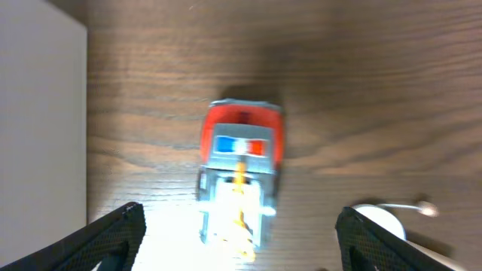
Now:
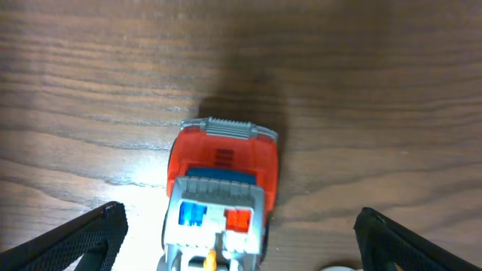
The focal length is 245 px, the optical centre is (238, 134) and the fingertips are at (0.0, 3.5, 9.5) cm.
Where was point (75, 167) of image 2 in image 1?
[149, 138]
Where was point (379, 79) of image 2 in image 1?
[370, 52]
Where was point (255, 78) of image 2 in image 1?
[281, 59]
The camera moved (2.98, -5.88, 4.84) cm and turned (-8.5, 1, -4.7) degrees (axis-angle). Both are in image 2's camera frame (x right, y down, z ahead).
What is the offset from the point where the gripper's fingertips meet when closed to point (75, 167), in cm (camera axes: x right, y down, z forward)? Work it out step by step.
In image 1: (149, 138)
Lens distortion: small
Without the rotation = (149, 138) rotated by (8.5, -1, 4.7) degrees = (145, 94)
Parallax in y = 94 − 167 = -73 px
Pixels from centre = 94 − 134 = -40 px
Depth = (focal length × move down − pixels from centre × move ahead) / parallax = (245 × (-5.88) − (-40) × 4.84) / (-73) = (-1440.6 − (-193.6)) / (-73) = -1247 / (-73) = 17.1 cm
Right of the camera = (x − centre x) × depth / focal length = (75 − 238) × 17.1 / 245 = -11.4 cm
Down from the camera = (y − centre y) × depth / focal length = (167 − 134) × 17.1 / 245 = 2.3 cm
From the fingertips = (right, down, depth) − fingertips = (-11.4, 2.3, 17.1) − (0.0, 3.5, 9.5) = (-11.4, -1.2, 7.6) cm
Between the fingers? no
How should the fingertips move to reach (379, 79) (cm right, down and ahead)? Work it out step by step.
In image 1: (370, 52)
Lens distortion: small
Without the rotation = (370, 52) rotated by (8.5, -1, 4.7) degrees = (380, 22)
Parallax in y = 22 − 79 = -57 px
Pixels from centre = 22 − 134 = -112 px
Depth = (focal length × move down − pixels from centre × move ahead) / parallax = (245 × (-5.88) − (-112) × 4.84) / (-57) = (-1440.6 − (-542.08)) / (-57) = -898.52 / (-57) = 15.8 cm
Right of the camera = (x − centre x) × depth / focal length = (379 − 238) × 15.8 / 245 = 9.1 cm
Down from the camera = (y − centre y) × depth / focal length = (79 − 134) × 15.8 / 245 = -3.5 cm
From the fingertips = (right, down, depth) − fingertips = (9.1, -3.5, 15.8) − (0.0, 3.5, 9.5) = (9.1, -7.0, 6.3) cm
Between the fingers? no
